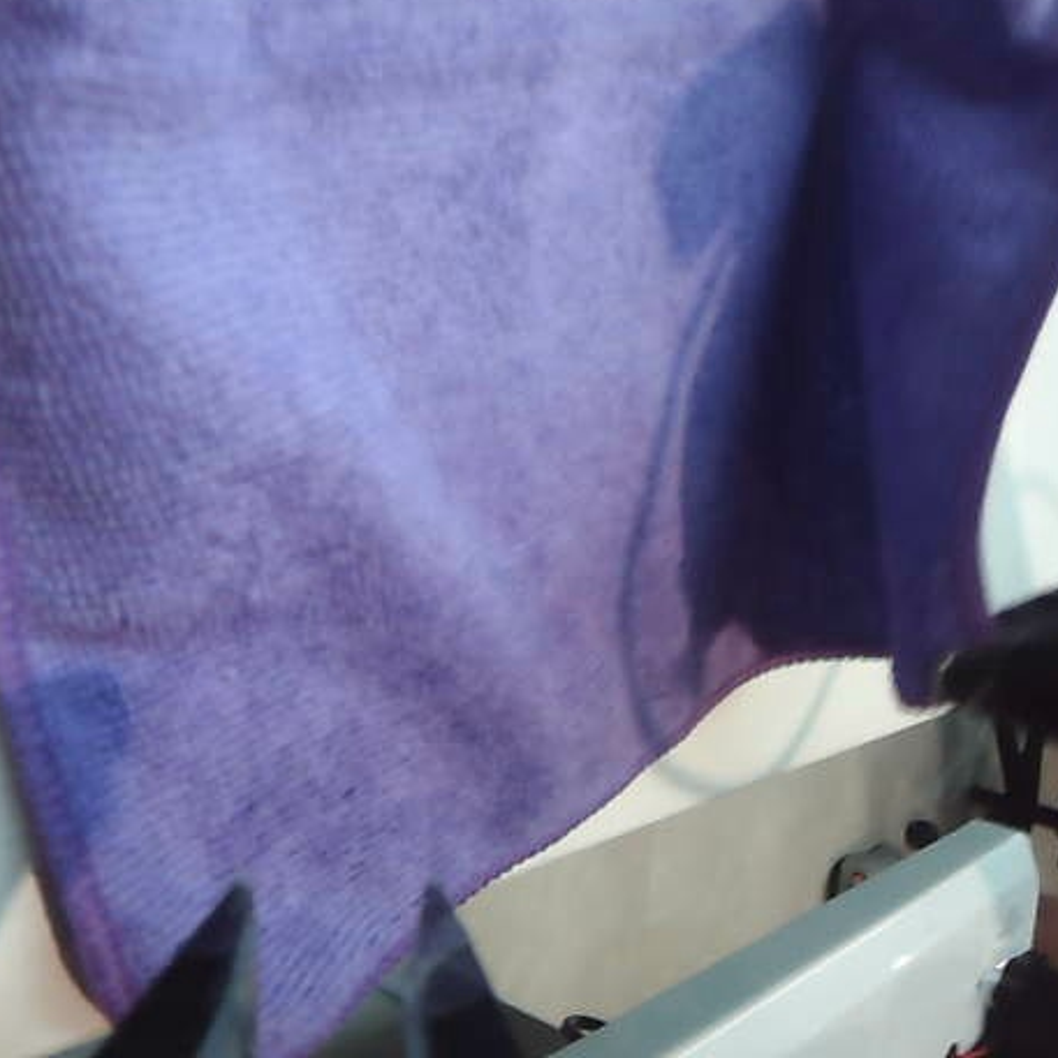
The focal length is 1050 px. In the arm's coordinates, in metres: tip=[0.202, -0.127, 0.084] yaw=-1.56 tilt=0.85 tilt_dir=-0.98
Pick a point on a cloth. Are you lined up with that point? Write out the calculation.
Cloth: pixel (457, 353)
Going straight down, the gripper lands at: (44, 757)
Error right in the image ≈ 0.072 m
Error up in the image ≈ 0.058 m
Image right, in the arm's axes = (cos(yaw), sin(yaw)) = (cos(-1.56), sin(-1.56)) = (0.011, -1.000)
Image up, in the arm's axes = (-sin(yaw), cos(yaw)) = (1.000, 0.011)
Move = error right × image right + error up × image up = 0.072 × (0.011, -1.000) + 0.058 × (1.000, 0.011) = (0.059, -0.071) m
Target = tip + move = (0.202, -0.127) + (0.059, -0.071) = (0.261, -0.198) m
Length of the move = √(0.059² + (-0.071)²) = 0.092 m
Lined up (within 0.02 m)? 0.092 ≥ 0.02, so no
